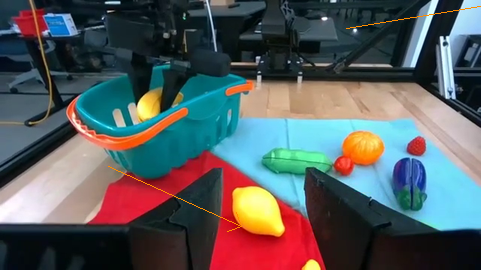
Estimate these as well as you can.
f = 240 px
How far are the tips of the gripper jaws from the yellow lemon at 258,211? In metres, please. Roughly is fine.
~0.13 m.
